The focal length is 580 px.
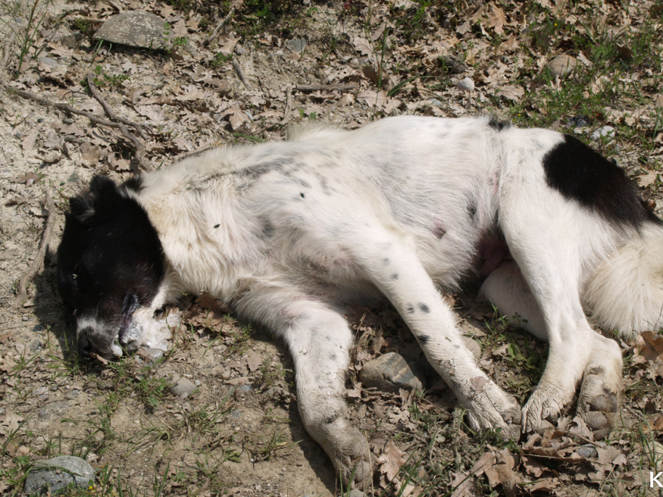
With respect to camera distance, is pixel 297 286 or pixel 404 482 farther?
pixel 297 286

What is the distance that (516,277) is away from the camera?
3.81 metres

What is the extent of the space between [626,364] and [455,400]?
1.08 metres

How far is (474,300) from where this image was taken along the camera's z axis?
13.2 feet

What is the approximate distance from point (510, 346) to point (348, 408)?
1.10 meters

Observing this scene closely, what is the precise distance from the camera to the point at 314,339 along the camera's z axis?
11.9 ft

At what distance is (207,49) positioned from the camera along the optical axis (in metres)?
5.82

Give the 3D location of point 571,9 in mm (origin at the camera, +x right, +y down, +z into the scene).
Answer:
(2506, -2498, 5907)

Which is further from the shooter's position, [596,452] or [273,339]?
[273,339]

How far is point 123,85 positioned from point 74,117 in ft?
1.74

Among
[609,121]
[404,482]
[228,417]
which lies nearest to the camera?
[404,482]

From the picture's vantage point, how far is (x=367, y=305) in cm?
397

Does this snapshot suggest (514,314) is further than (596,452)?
Yes

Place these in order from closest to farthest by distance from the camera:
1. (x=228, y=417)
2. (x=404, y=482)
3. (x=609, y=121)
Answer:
(x=404, y=482) < (x=228, y=417) < (x=609, y=121)

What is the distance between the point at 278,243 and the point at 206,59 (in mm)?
2859

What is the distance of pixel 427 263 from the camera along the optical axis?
12.6ft

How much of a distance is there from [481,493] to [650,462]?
0.89m

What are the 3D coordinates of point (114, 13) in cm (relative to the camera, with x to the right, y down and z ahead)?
(-214, -234, 597)

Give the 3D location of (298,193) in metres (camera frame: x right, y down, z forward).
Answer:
(-0.21, -0.34, 3.68)

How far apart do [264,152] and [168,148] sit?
4.53ft

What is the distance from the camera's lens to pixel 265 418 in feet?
11.1

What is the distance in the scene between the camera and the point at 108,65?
559 centimetres

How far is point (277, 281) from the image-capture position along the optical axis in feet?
12.5
